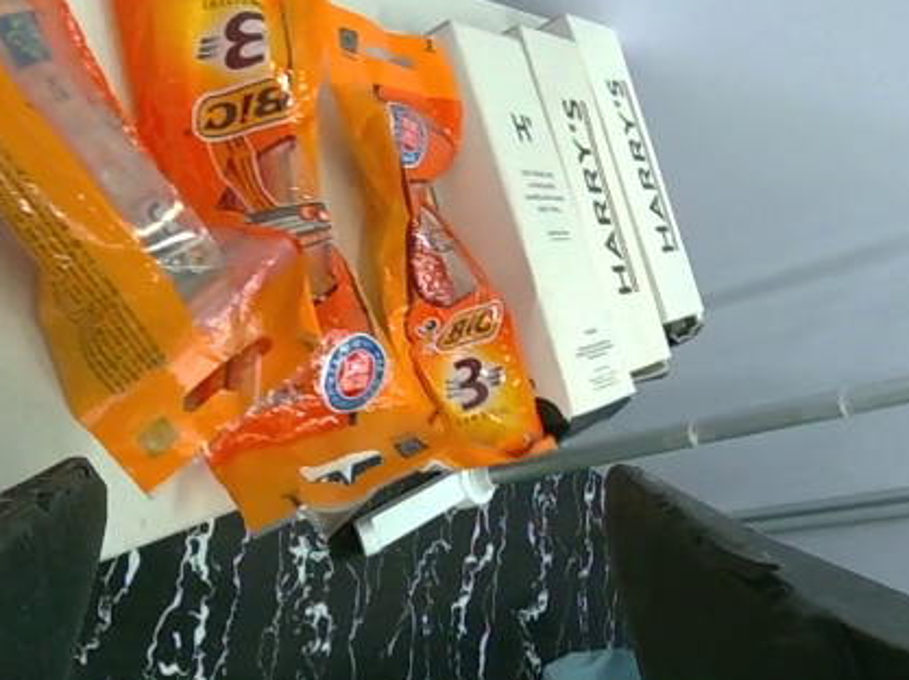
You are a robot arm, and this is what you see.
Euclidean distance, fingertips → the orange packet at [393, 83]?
20.2 cm
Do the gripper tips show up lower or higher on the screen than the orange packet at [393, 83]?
lower
